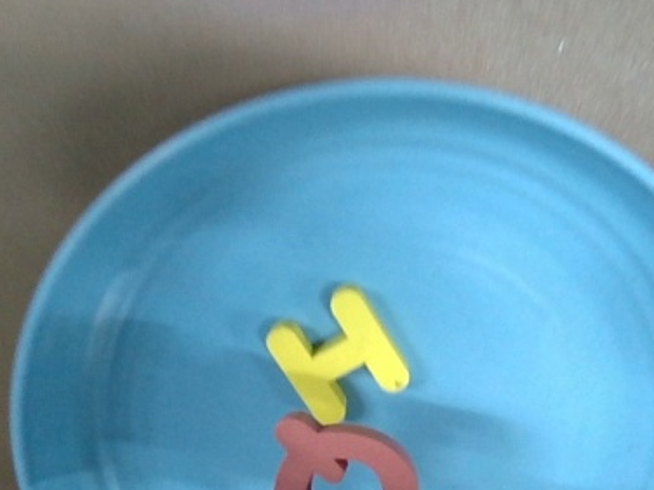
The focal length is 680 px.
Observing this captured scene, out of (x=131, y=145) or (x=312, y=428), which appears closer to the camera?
(x=312, y=428)

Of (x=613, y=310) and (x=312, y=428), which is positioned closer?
(x=312, y=428)

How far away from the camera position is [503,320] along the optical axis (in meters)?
0.180

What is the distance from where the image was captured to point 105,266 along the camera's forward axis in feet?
0.563

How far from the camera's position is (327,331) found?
18.4 cm

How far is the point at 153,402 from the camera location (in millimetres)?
190

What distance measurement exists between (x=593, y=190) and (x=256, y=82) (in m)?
0.088

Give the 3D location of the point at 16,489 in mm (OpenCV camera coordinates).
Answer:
(-95, 75, 209)

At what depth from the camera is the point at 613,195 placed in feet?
0.523

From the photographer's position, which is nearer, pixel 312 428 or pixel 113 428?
pixel 312 428

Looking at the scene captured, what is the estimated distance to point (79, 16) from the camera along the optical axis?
0.176m

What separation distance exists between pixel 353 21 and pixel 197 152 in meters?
0.050

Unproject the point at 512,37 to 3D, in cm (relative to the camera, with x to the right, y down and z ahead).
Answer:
(4.6, -5.1, 16.7)

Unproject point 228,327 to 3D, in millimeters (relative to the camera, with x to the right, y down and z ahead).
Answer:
(-26, 23, 186)

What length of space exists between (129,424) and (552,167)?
0.437 feet

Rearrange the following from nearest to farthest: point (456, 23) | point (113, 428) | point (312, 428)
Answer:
point (312, 428)
point (456, 23)
point (113, 428)

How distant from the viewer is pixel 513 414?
0.185 metres

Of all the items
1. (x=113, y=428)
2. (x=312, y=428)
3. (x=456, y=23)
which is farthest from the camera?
(x=113, y=428)

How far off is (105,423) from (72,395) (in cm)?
1.3

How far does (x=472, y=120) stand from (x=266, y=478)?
0.383ft

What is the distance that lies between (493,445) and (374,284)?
6.0 cm

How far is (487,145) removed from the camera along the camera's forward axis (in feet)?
0.536

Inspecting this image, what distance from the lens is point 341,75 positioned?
0.569 ft
